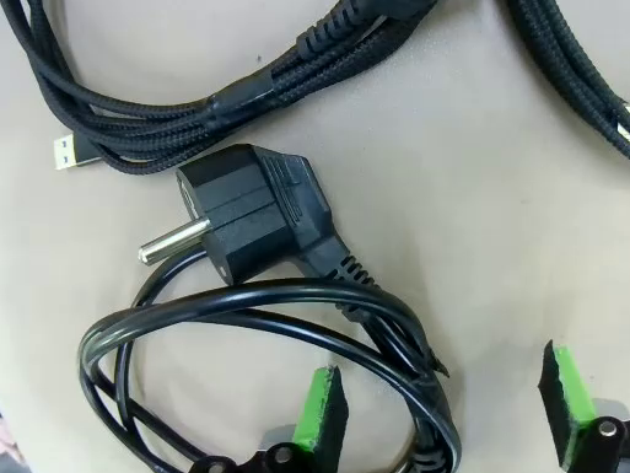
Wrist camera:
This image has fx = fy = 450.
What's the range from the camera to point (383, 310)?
Point (383, 310) sits about 0.128 m away.
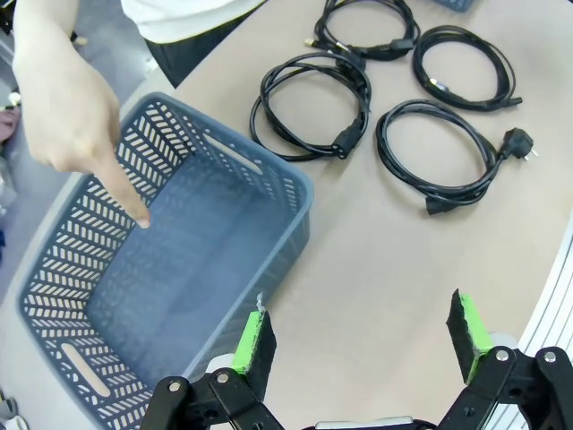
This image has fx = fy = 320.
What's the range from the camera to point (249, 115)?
Point (249, 115) sits about 0.434 m away.
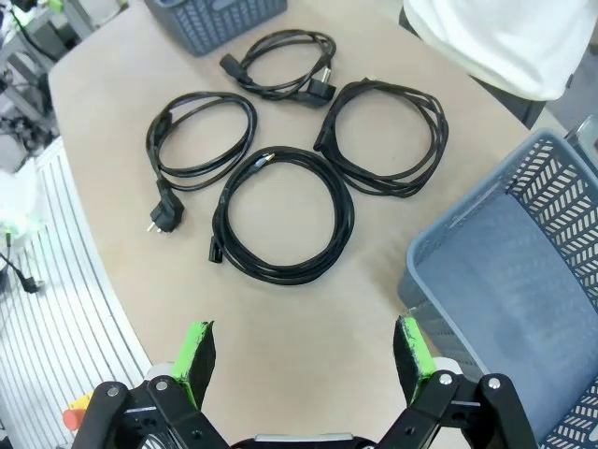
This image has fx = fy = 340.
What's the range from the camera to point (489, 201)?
Point (489, 201) sits about 0.340 m away.
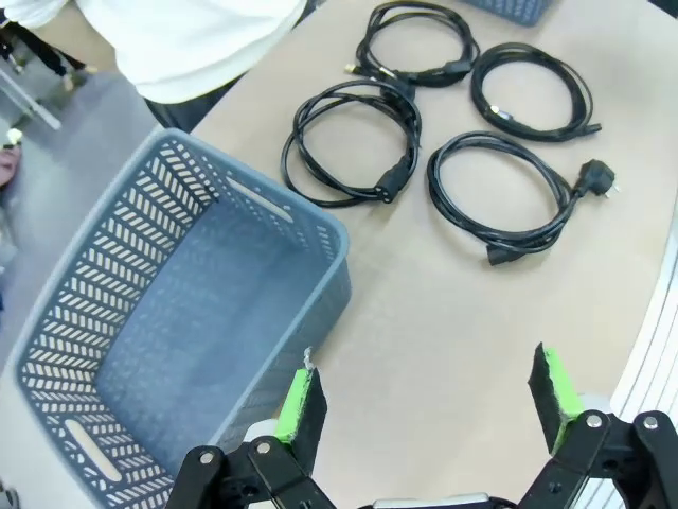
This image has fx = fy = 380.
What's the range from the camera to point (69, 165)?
Point (69, 165) sits about 1.780 m away.
